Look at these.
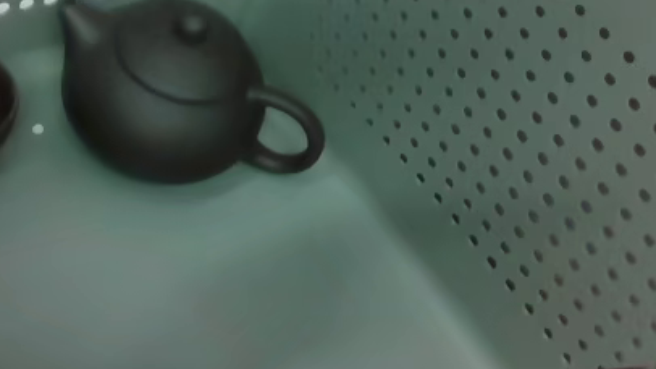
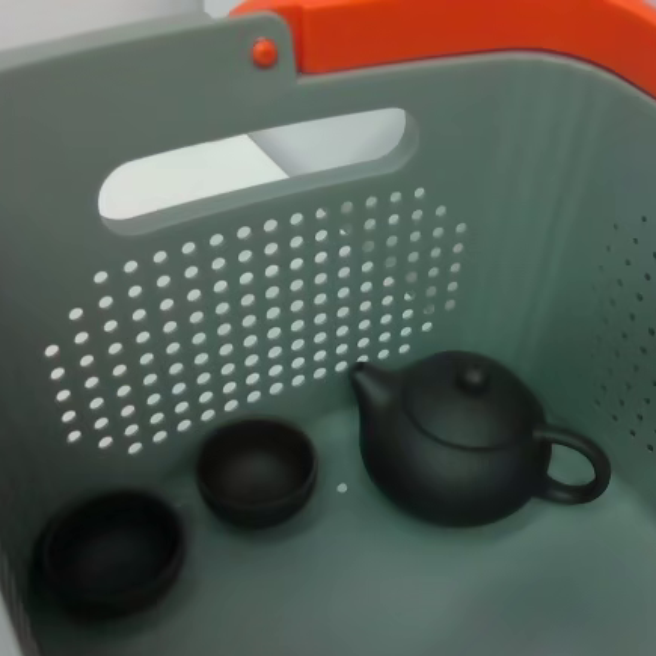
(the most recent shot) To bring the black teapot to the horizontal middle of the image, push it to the left.
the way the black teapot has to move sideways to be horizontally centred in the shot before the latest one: right.
